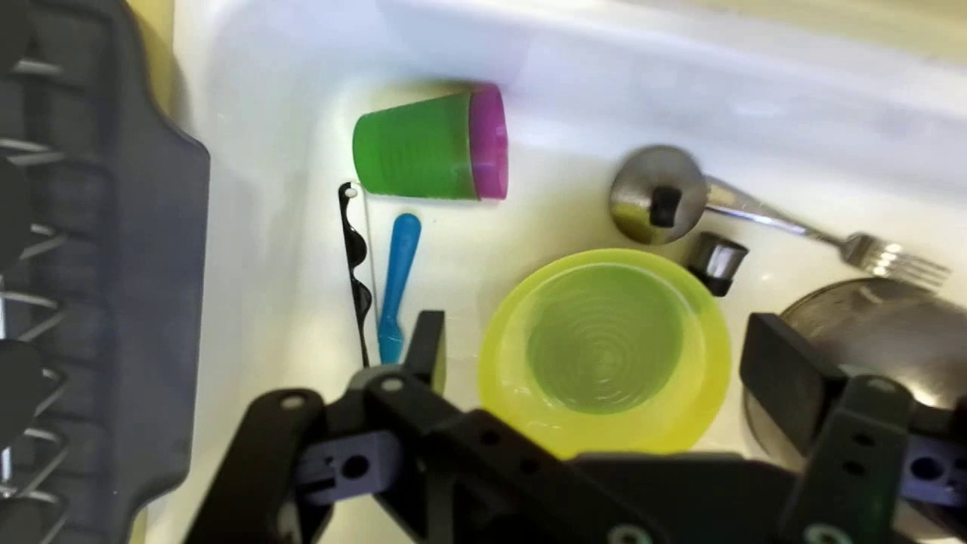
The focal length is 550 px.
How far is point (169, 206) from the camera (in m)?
0.248
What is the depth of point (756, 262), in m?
0.450
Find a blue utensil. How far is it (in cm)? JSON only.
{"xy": [408, 227], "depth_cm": 44.0}
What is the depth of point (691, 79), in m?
0.390
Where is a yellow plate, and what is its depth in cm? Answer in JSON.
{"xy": [606, 361], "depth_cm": 42.2}
